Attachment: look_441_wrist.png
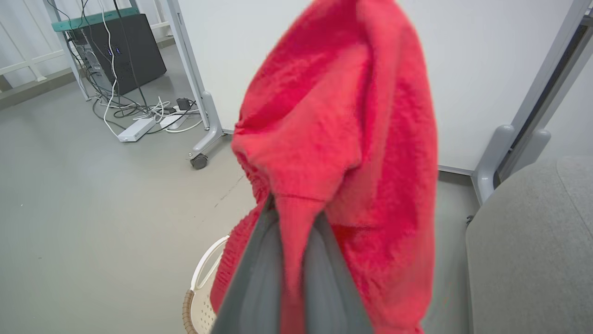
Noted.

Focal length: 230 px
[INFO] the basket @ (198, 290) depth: 40 cm.
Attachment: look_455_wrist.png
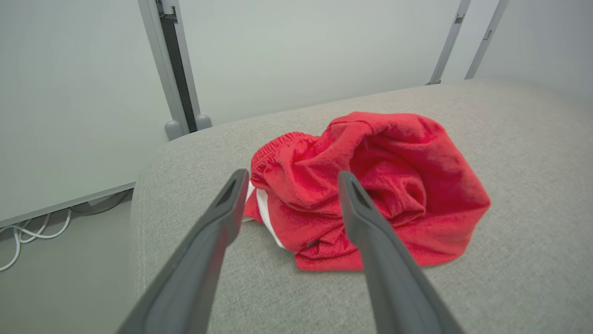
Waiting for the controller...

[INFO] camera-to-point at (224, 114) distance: 67 cm.
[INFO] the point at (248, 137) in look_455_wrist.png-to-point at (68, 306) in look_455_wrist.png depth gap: 12 cm.
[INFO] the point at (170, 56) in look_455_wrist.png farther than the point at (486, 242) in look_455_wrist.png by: 33 cm.
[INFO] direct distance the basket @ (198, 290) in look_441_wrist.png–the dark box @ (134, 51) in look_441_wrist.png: 199 cm.
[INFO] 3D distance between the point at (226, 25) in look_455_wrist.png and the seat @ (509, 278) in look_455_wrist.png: 65 cm.
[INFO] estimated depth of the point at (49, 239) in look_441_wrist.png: 67 cm.
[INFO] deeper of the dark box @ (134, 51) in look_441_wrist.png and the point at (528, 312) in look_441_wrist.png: The dark box @ (134, 51) in look_441_wrist.png.
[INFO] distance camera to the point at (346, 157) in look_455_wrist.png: 15 cm.
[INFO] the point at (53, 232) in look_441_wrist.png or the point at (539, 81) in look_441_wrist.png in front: The point at (539, 81) in look_441_wrist.png.
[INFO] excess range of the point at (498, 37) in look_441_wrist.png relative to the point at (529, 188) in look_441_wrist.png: 14 cm.
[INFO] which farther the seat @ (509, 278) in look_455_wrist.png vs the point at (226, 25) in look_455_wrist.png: The point at (226, 25) in look_455_wrist.png.
